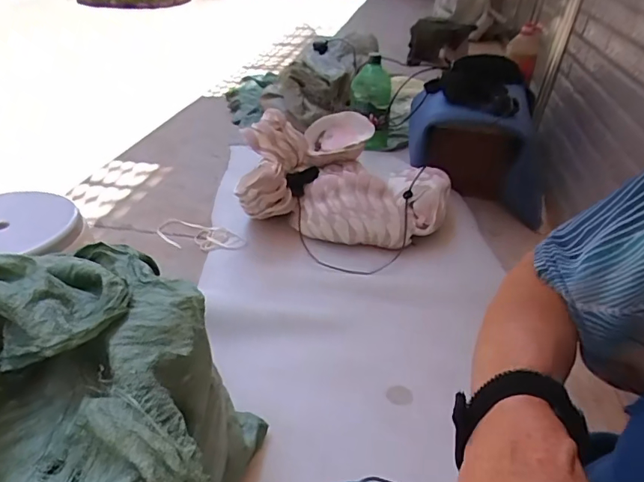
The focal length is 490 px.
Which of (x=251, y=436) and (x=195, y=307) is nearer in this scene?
(x=195, y=307)

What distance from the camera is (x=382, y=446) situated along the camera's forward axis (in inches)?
34.92

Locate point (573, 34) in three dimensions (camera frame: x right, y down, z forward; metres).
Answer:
(0.928, -0.762, 1.802)

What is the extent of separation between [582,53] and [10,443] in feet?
5.94

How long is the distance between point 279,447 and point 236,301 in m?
0.37

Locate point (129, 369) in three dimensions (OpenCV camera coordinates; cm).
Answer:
(-21.0, 14.0, 53.3)

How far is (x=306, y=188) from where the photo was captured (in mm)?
1380

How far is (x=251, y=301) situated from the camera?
44.97 inches

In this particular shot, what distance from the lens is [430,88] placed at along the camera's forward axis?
73.89 inches

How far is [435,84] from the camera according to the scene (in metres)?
1.86

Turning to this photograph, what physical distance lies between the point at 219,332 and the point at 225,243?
405mm

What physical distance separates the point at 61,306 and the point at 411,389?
65.0cm

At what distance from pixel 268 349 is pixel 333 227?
457 millimetres

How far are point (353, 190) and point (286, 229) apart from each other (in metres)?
0.25

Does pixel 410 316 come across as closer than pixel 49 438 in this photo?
No

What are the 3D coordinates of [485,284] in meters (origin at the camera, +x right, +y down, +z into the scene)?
(0.437, 0.115, 1.301)

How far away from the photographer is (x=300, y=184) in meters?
1.42

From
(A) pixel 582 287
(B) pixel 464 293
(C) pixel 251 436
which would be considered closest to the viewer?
(A) pixel 582 287

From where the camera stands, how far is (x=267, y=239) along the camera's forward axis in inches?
56.10

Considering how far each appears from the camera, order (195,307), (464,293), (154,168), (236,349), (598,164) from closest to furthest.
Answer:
(195,307) < (236,349) < (464,293) < (598,164) < (154,168)

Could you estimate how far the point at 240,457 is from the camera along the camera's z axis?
2.542 ft

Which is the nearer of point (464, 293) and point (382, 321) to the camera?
point (382, 321)

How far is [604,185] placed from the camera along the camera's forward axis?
1545 millimetres
